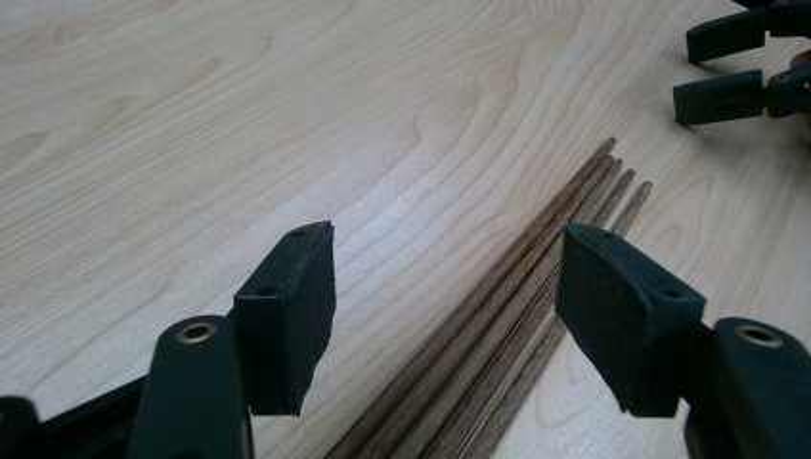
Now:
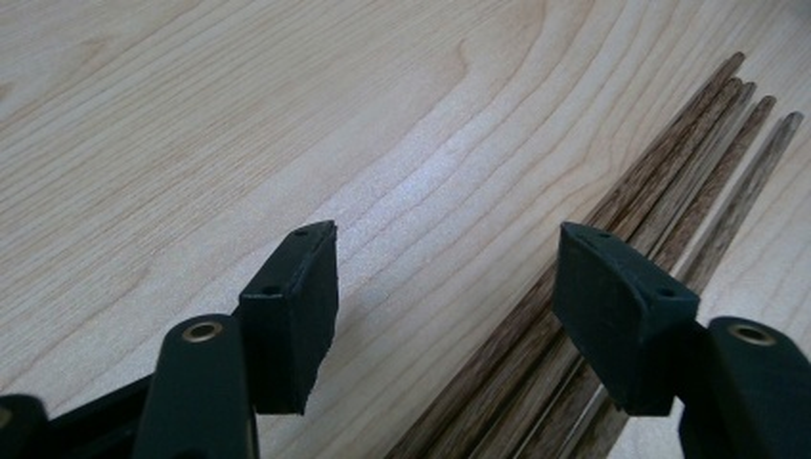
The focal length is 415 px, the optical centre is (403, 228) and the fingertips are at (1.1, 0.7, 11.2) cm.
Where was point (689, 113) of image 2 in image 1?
[577, 179]
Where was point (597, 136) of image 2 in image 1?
[514, 192]
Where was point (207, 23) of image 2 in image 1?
[214, 91]
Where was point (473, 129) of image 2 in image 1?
[424, 183]
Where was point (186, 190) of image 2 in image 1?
[199, 222]
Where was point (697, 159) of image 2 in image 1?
[582, 211]
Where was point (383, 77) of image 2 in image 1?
[356, 141]
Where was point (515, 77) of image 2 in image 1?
[455, 146]
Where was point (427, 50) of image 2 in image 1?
[390, 122]
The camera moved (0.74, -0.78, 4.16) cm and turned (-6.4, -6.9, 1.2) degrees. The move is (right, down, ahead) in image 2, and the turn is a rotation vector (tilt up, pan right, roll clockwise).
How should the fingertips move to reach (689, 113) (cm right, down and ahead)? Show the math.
In image 1: (577, 179)
Lens distortion: small
Without the rotation = (577, 179) rotated by (6.4, 6.9, -1.2) degrees = (642, 122)
Shift in x = 642 − 689 = -47 px
Pixels from centre = 642 − 403 = 239 px
Depth = (focal length × move right − pixels from centre × move ahead) / shift = (415 × 0.74 − 239 × 4.16) / (-47) = (307.1 − 994.24) / (-47) = -687.14 / (-47) = 14.6 cm
Right of the camera = (x − centre x) × depth / focal length = (689 − 403) × 14.6 / 415 = 10.1 cm
Down from the camera = (y − centre y) × depth / focal length = (113 − 228) × 14.6 / 415 = -4.0 cm
Offset = (right, down, depth) − fingertips = (10.1, -4.0, 14.6) − (1.1, 0.7, 11.2) = (9.0, -4.7, 3.4) cm
Would closing now pinch that exact spot? no
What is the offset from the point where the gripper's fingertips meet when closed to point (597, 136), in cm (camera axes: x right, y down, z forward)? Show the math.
In image 1: (514, 192)
Lens distortion: small
Without the rotation = (514, 192) rotated by (6.4, 6.9, -1.2) degrees = (571, 139)
Shift in x = 571 − 597 = -26 px
Pixels from centre = 571 − 403 = 168 px
Depth = (focal length × move right − pixels from centre × move ahead) / shift = (415 × 0.74 − 168 × 4.16) / (-26) = (307.1 − 698.88) / (-26) = -391.78 / (-26) = 15.1 cm
Right of the camera = (x − centre x) × depth / focal length = (597 − 403) × 15.1 / 415 = 7.1 cm
Down from the camera = (y − centre y) × depth / focal length = (136 − 228) × 15.1 / 415 = -3.3 cm
Offset = (right, down, depth) − fingertips = (7.1, -3.3, 15.1) − (1.1, 0.7, 11.2) = (6.0, -4.0, 3.9) cm
Would closing now pinch that exact spot? no
